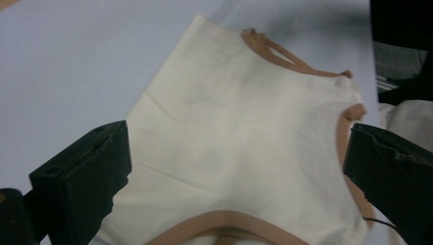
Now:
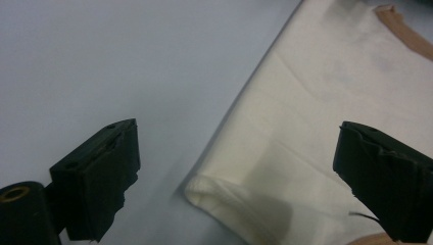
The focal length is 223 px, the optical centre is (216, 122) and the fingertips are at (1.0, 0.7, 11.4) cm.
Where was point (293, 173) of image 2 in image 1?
[148, 183]
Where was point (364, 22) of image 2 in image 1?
[231, 47]
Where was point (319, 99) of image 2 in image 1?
[178, 121]
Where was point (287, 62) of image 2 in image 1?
[153, 98]
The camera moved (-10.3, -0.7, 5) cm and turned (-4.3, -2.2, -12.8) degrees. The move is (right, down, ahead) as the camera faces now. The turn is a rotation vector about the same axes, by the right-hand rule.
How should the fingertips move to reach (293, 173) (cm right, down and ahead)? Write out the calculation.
Match in image 1: (148, 183)
Lens distortion: small
With the camera's turn undone = (148, 183) rotated by (4.3, 2.2, 12.8) degrees = (148, 150)
Shift in x = 148 - 293 = -145 px
Pixels from centre = 148 - 216 = -68 px
Depth = (focal length * move right - pixels from centre * move ahead) / shift = (223 * (-10.3) - (-68) * 5) / (-145) = (-2296.9 - (-340)) / (-145) = -1956.9 / (-145) = 13.5 cm
Right of the camera = (x - centre x) * depth / focal length = (293 - 216) * 13.5 / 223 = 4.7 cm
Down from the camera = (y - centre y) * depth / focal length = (173 - 122) * 13.5 / 223 = 3.1 cm
From the fingertips = (right, down, depth) - fingertips = (4.7, 3.1, 13.5) - (1.0, 0.7, 11.4) = (3.7, 2.4, 2.1) cm
Would the fingertips close on that exact spot? no
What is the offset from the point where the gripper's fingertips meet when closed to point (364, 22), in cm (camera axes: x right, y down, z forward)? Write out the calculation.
Match in image 1: (231, 47)
Lens distortion: small
With the camera's turn undone = (231, 47) rotated by (4.3, 2.2, 12.8) degrees = (259, 34)
Shift in x = 259 - 364 = -105 px
Pixels from centre = 259 - 216 = 43 px
Depth = (focal length * move right - pixels from centre * move ahead) / shift = (223 * (-10.3) - 43 * 5) / (-105) = (-2296.9 - 215) / (-105) = -2511.9 / (-105) = 23.9 cm
Right of the camera ≈ 16.0 cm
Down from the camera ≈ -10.9 cm
From the fingertips = (right, down, depth) - fingertips = (16.0, -10.9, 23.9) - (1.0, 0.7, 11.4) = (15.0, -11.6, 12.5) cm
Would the fingertips close on that exact spot? no
